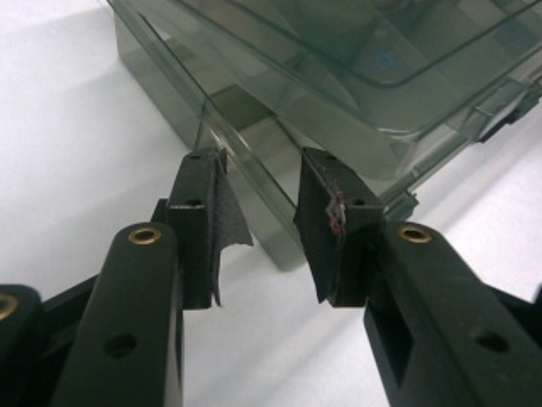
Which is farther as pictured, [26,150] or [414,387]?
[26,150]

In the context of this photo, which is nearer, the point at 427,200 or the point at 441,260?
the point at 441,260

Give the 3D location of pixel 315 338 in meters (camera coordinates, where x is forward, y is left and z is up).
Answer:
(0.205, -0.024, -0.074)

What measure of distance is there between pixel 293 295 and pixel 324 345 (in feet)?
0.102

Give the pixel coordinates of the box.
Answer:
[354, 77]

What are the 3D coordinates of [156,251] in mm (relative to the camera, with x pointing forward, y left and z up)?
(70, 22, -9)

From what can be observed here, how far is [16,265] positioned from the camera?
158 millimetres

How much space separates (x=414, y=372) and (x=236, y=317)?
0.433ft

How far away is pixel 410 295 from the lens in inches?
2.62

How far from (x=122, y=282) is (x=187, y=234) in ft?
0.068

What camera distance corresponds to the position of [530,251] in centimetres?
28.3

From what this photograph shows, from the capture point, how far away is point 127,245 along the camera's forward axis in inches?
2.82

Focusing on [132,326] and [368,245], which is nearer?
[132,326]

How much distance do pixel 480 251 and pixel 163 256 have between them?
0.263 metres

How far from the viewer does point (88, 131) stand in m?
0.197

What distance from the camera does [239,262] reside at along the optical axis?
0.205m

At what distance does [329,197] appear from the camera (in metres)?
0.092

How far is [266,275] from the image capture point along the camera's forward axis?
0.208 meters
